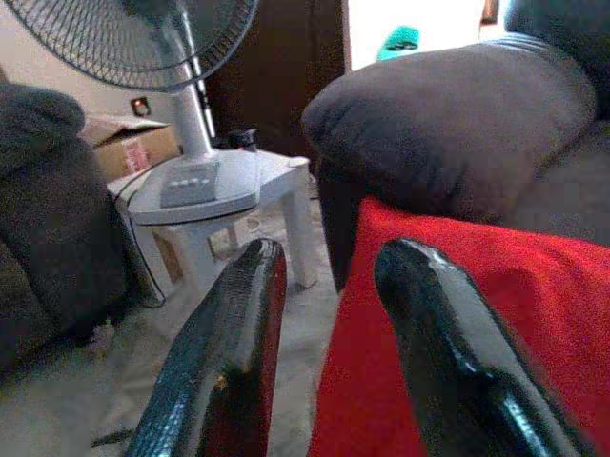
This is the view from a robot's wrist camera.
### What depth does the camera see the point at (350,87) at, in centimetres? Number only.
45.2

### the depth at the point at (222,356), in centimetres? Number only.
5.9

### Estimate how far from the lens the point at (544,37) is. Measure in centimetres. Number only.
71.7

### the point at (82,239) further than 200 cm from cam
no

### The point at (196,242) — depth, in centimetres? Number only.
71.0

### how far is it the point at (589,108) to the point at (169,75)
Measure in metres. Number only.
0.673

